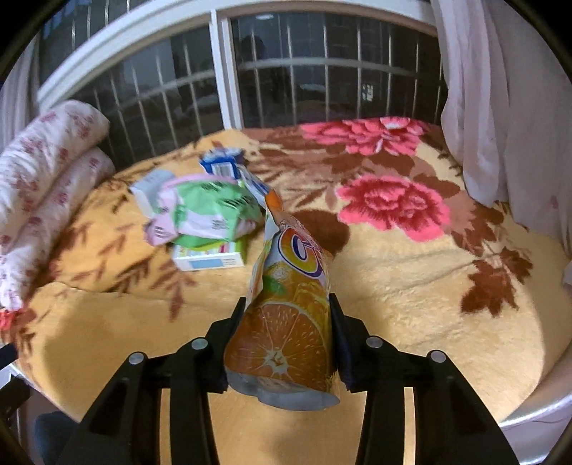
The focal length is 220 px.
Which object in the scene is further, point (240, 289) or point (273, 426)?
point (240, 289)

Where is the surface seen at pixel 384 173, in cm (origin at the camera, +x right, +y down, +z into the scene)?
(18.6, -14.4, 37.8)

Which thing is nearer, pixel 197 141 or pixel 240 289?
pixel 240 289

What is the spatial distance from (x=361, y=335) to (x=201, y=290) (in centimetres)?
19.4

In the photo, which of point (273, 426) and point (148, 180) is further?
point (148, 180)

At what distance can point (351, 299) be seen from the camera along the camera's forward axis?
204 millimetres

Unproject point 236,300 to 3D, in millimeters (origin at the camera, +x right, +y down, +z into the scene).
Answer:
(-53, 54, 218)

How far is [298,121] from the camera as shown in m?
0.645

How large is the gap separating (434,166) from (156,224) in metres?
0.549

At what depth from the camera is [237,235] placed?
23.1 centimetres

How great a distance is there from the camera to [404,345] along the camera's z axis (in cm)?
15.5

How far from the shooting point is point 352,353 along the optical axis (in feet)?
0.244

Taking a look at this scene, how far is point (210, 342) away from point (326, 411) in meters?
0.106

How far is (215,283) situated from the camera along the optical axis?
0.780 ft

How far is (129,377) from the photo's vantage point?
5.1 cm

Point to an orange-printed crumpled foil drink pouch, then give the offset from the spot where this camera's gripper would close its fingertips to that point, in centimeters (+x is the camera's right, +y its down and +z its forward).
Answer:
(286, 322), offset (-0.2, -0.7, -4.6)

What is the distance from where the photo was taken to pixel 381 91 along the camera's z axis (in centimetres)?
54.7

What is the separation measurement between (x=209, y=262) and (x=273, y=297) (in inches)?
6.79
